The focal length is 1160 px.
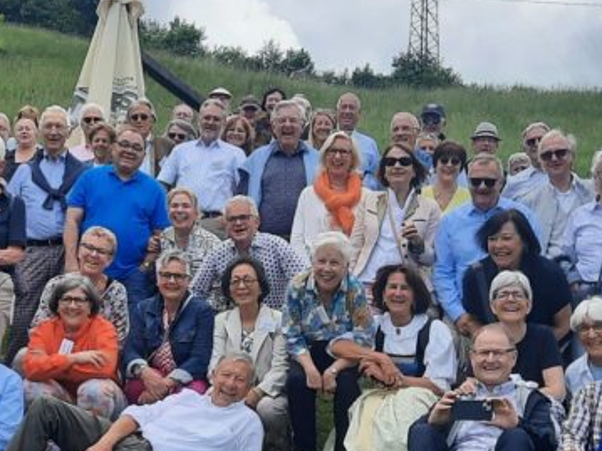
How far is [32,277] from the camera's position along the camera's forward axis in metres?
7.35

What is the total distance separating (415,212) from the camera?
745 centimetres

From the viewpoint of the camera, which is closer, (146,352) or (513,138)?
(146,352)

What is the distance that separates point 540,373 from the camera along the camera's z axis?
5830mm

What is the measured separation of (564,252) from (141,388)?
2540 millimetres

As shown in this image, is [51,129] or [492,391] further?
[51,129]

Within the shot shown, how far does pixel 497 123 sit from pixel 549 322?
897 inches

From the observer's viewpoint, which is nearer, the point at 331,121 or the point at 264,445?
the point at 264,445

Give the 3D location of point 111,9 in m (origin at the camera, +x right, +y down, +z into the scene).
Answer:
(-1.87, -2.12, 11.43)

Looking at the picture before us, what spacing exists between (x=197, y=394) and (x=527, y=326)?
1.79 meters

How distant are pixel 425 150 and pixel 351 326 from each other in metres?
3.21

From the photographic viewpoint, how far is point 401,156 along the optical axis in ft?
24.3

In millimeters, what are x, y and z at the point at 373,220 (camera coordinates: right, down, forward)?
(447, -28, 7330)

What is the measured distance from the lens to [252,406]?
21.2ft

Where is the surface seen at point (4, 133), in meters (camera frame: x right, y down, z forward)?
(-2.54, -0.79, 9.83)

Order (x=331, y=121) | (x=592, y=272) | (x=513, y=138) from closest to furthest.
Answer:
1. (x=592, y=272)
2. (x=331, y=121)
3. (x=513, y=138)

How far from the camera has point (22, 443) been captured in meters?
5.72

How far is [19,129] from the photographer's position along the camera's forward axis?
8.24 metres

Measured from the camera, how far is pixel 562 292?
6.34 metres

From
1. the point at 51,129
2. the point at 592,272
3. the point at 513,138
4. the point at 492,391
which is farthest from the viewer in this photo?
the point at 513,138

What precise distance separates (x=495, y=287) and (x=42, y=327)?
2.55m

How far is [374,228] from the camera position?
732 centimetres

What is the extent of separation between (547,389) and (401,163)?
212 centimetres
